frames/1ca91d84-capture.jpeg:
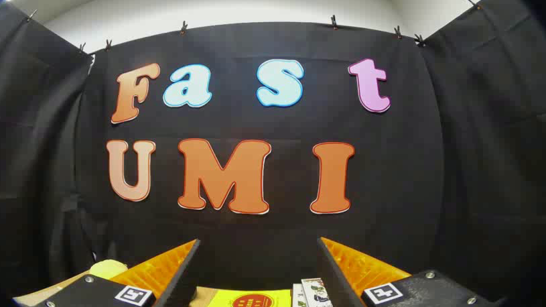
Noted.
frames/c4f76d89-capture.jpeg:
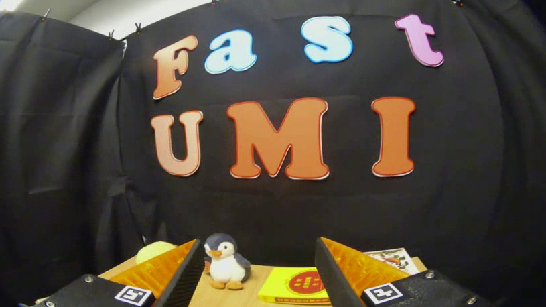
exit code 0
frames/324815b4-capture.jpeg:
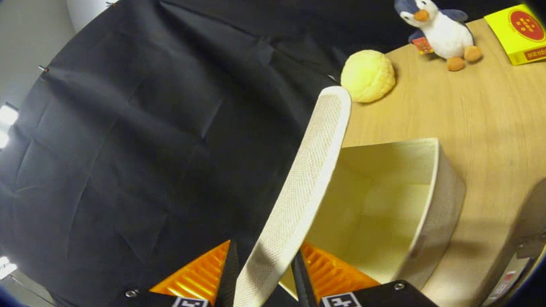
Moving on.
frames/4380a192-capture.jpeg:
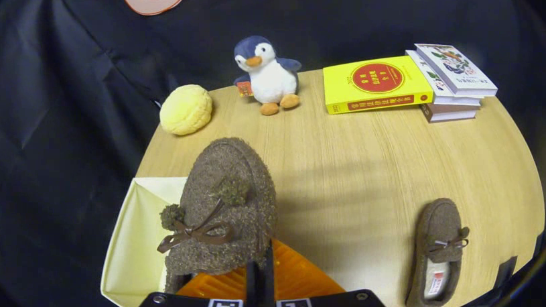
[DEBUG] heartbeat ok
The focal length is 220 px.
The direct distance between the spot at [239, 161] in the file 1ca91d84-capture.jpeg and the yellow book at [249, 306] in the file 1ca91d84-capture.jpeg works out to 23.0 inches.
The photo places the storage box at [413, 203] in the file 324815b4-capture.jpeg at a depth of 12.9 inches.
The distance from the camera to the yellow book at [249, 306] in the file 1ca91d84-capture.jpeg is 20.3 inches.
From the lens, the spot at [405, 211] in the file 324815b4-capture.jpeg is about 13.2 inches away.
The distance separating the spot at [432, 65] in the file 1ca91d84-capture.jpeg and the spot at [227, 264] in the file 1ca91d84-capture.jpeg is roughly 54.5 inches.
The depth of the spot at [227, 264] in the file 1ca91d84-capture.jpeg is 30.1 inches.
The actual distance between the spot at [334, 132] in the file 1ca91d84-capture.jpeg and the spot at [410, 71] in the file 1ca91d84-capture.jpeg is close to 20.3 inches.
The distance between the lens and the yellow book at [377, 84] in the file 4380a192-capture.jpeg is 18.3 inches.
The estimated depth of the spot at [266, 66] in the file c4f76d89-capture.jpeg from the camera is 30.0 inches.
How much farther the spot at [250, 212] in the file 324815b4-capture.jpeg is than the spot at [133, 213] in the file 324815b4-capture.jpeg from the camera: 8.9 inches.
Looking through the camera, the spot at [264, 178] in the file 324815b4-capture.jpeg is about 37.8 inches away.
